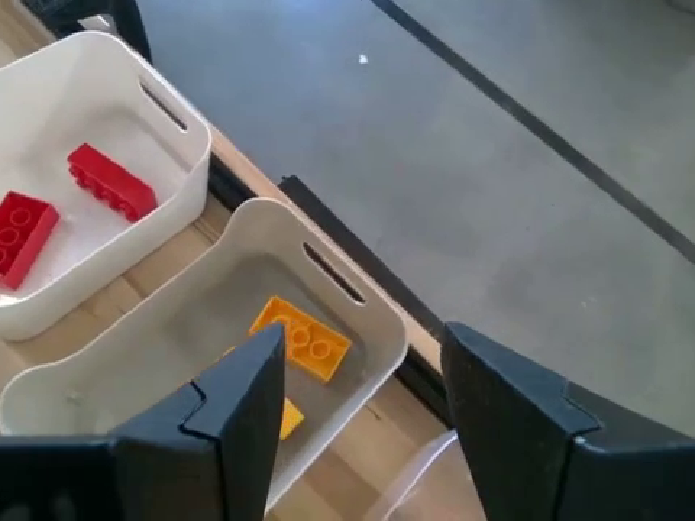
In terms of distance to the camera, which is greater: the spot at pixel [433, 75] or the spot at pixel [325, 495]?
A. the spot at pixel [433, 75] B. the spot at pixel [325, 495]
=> A
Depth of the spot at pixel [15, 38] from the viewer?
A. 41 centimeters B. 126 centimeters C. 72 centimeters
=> A
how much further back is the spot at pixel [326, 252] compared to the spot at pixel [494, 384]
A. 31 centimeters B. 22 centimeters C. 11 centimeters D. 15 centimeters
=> B
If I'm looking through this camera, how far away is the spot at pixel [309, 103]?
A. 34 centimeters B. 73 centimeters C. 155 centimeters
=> C
